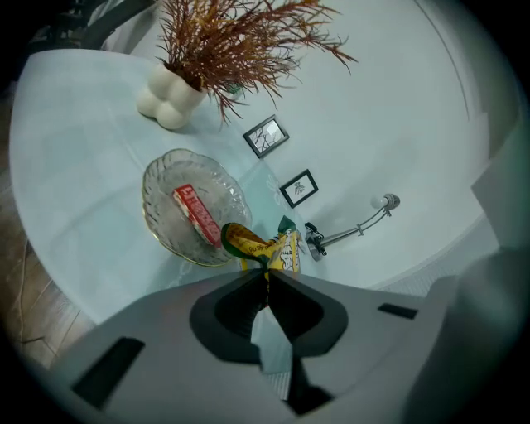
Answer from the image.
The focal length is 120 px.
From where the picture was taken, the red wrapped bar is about 13.5 cm away.
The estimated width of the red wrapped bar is 2.4 cm.
